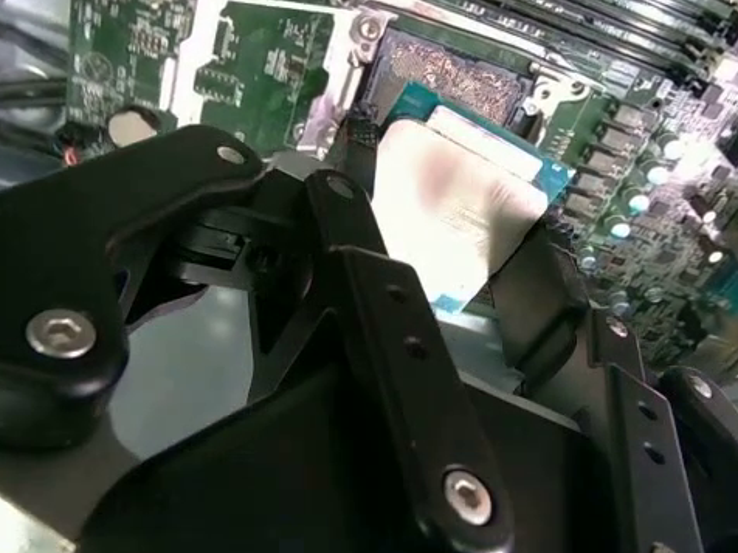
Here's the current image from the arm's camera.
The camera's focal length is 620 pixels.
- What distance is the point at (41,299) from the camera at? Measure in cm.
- 6.5cm.
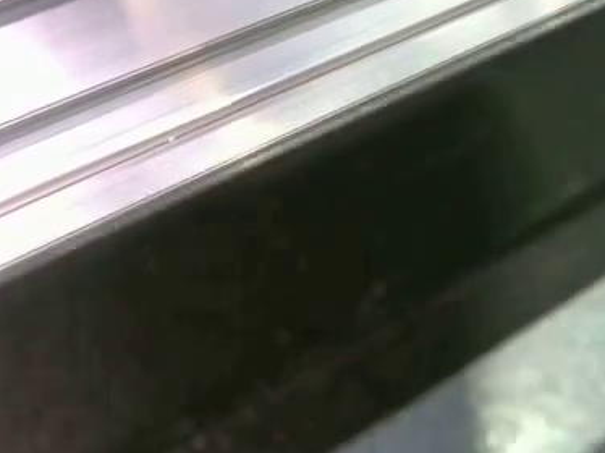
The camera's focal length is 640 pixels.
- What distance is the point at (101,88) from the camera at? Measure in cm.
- 20.1cm.
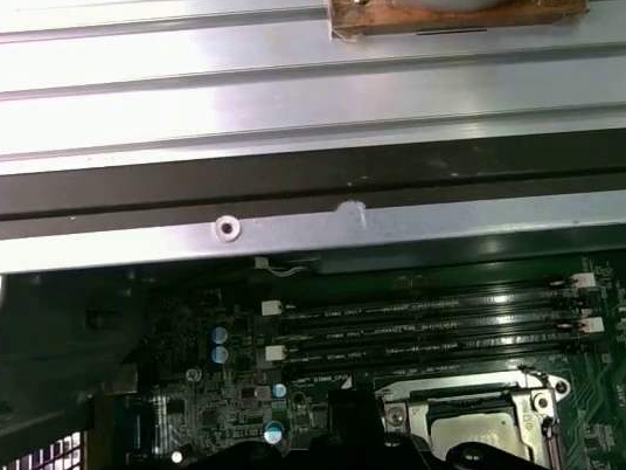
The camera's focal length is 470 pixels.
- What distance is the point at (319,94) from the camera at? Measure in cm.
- 27.2cm.
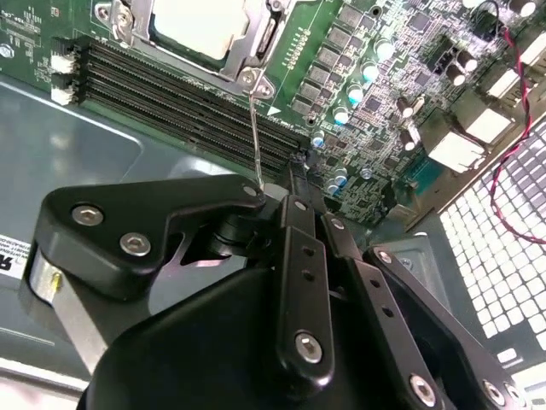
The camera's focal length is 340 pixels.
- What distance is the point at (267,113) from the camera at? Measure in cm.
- 20.4cm.
